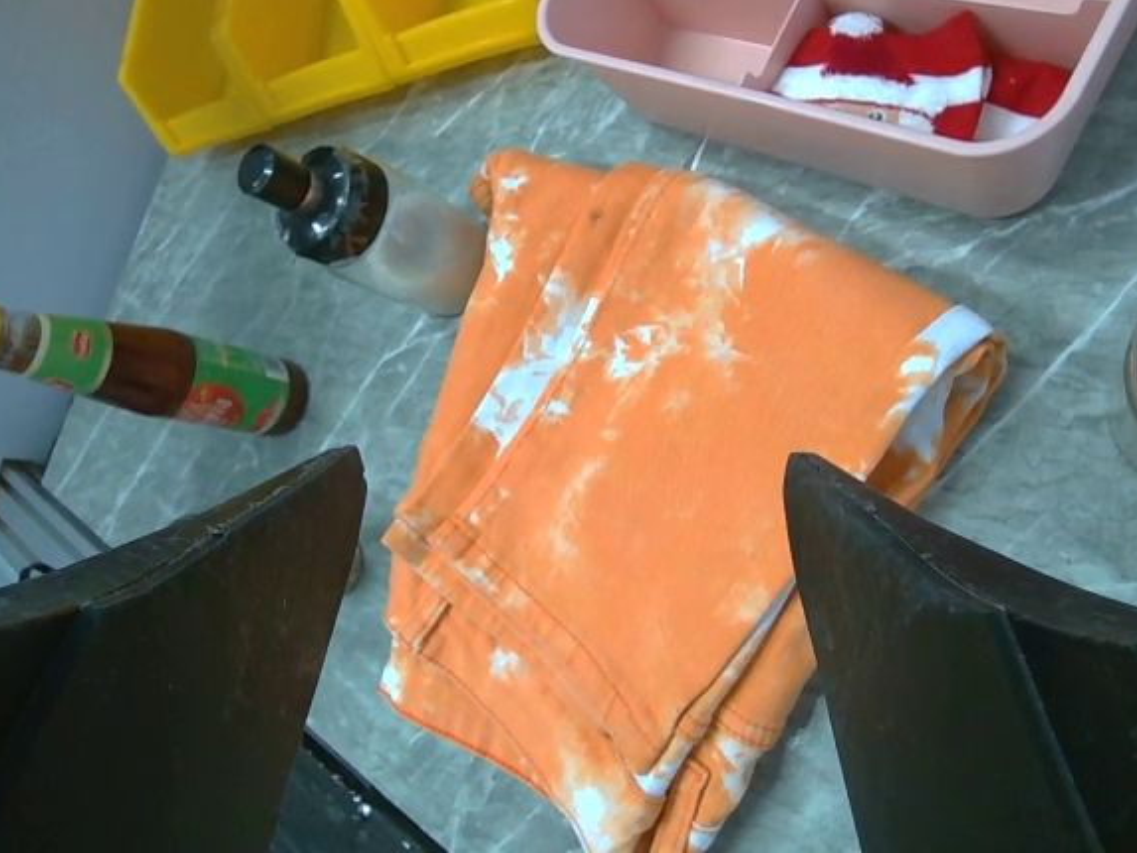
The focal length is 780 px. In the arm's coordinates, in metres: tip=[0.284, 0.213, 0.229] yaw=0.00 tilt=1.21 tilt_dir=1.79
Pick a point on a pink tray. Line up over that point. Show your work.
Pink tray: pixel (685, 0)
Where the gripper would land: (852, 537)
Gap right in the image ≈ -0.048 m
Gap up in the image ≈ 0.262 m
Image right, in the arm's axes = (cos(yaw), sin(yaw)) = (cos(0.00), sin(0.00)) = (1.000, 0.000)
Image up, in the arm's axes = (-sin(yaw), cos(yaw)) = (0.000, 1.000)
Move = gap right × image right + gap up × image up = -0.048 × (1.000, 0.000) + 0.262 × (0.000, 1.000) = (-0.048, 0.262) m
New position = tip + move = (0.284, 0.213) + (-0.048, 0.262) = (0.236, 0.475) m
Length of the move = √((-0.048)² + 0.262²) = 0.266 m
Lined up before the move (within 0.02 m)? 0.266 ≥ 0.02, so no
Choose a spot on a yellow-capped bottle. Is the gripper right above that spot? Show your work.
Yellow-capped bottle: pixel (155, 371)
Where the gripper would land: (852, 537)
Gap right in the image ≈ -0.344 m
Gap up in the image ≈ 0.095 m
Image right, in the arm's axes = (cos(yaw), sin(yaw)) = (cos(0.00), sin(0.00)) = (1.000, 0.000)
Image up, in the arm's axes = (-sin(yaw), cos(yaw)) = (0.000, 1.000)
Move = gap right × image right + gap up × image up = -0.344 × (1.000, 0.000) + 0.095 × (0.000, 1.000) = (-0.344, 0.095) m
New position = tip + move = (0.284, 0.213) + (-0.344, 0.095) = (-0.060, 0.308) m
Length of the move = √((-0.344)² + 0.095²) = 0.357 m
Lined up (within 0.02 m)? 0.357 ≥ 0.02, so no
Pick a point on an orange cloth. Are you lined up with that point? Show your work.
Orange cloth: pixel (596, 625)
Where the gripper would land: (852, 537)
Gap right in the image ≈ -0.105 m
Gap up in the image ≈ -0.037 m
Image right, in the arm's axes = (cos(yaw), sin(yaw)) = (cos(0.00), sin(0.00)) = (1.000, 0.000)
Image up, in the arm's axes = (-sin(yaw), cos(yaw)) = (0.000, 1.000)
Move = gap right × image right + gap up × image up = -0.105 × (1.000, 0.000) + (-0.037) × (0.000, 1.000) = (-0.105, -0.037) m
New position = tip + move = (0.284, 0.213) + (-0.105, -0.037) = (0.179, 0.176) m
Length of the move = √((-0.105)² + (-0.037)²) = 0.111 m
Lined up (within 0.02 m)? 0.111 ≥ 0.02, so no
